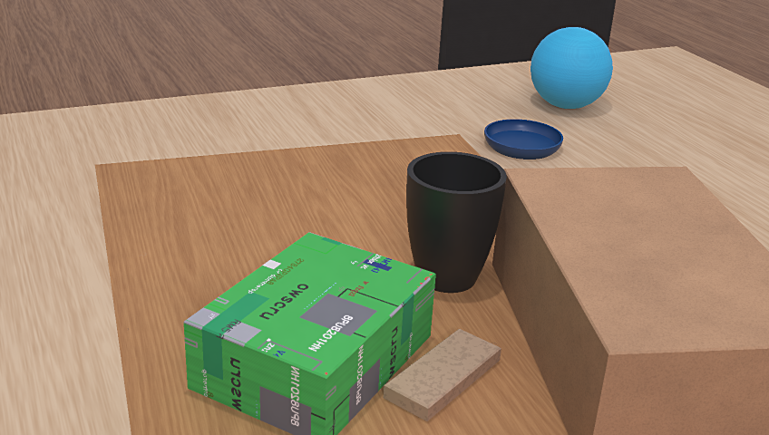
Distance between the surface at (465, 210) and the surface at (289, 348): 0.13 m
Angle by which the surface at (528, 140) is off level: 0°
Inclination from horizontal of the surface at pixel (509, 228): 90°
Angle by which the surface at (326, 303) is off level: 0°
